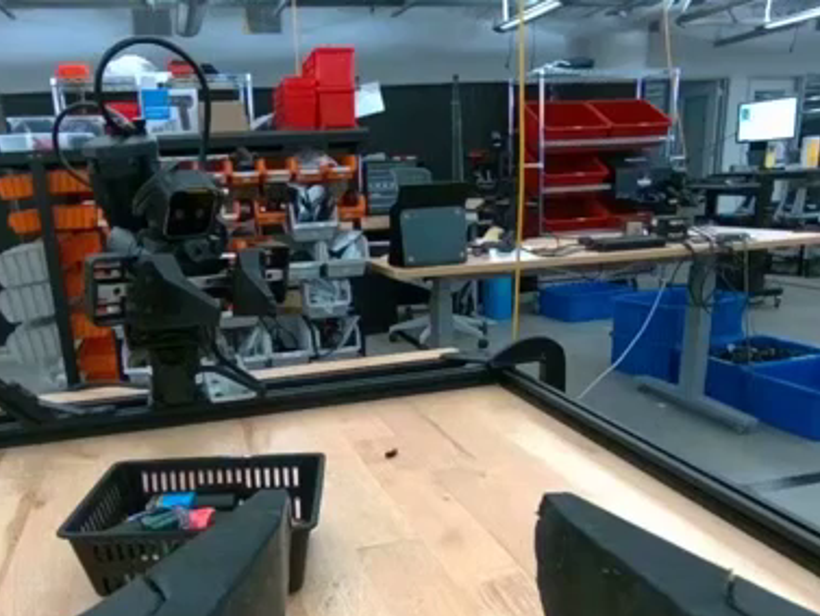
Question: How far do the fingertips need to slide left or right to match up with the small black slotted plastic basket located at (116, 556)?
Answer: Left: 14.7 centimeters

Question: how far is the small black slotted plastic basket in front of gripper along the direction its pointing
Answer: About 26.7 centimeters

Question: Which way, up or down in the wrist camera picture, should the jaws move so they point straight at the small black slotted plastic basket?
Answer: Down

